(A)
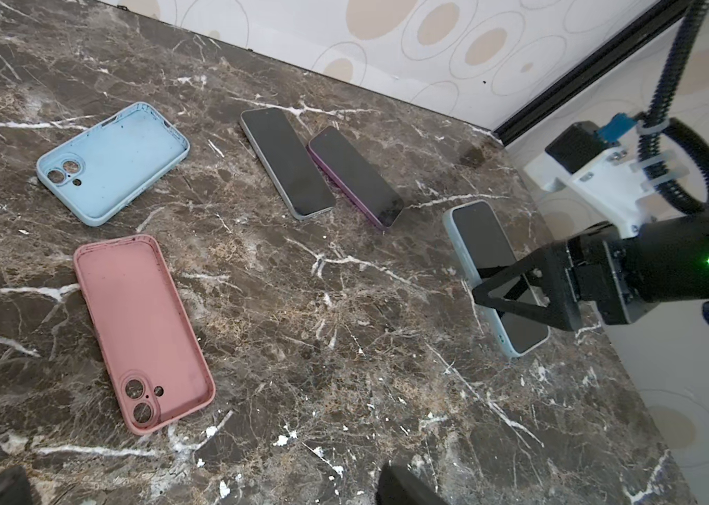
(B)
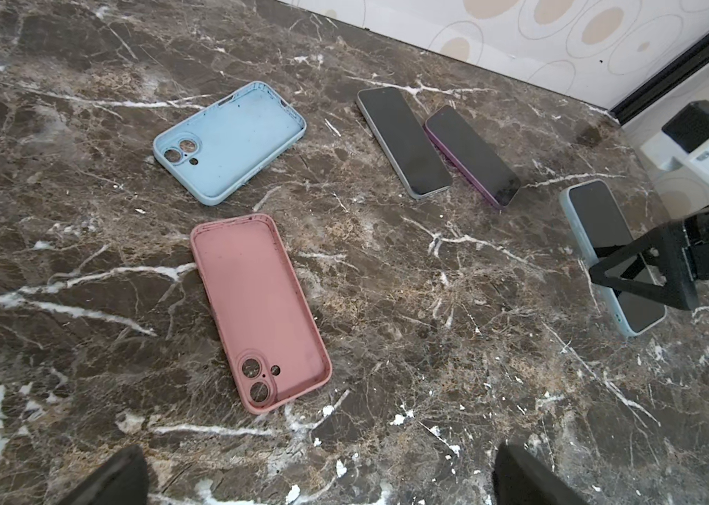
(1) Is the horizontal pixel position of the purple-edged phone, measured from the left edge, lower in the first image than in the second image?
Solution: yes
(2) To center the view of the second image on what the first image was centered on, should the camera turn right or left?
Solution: right
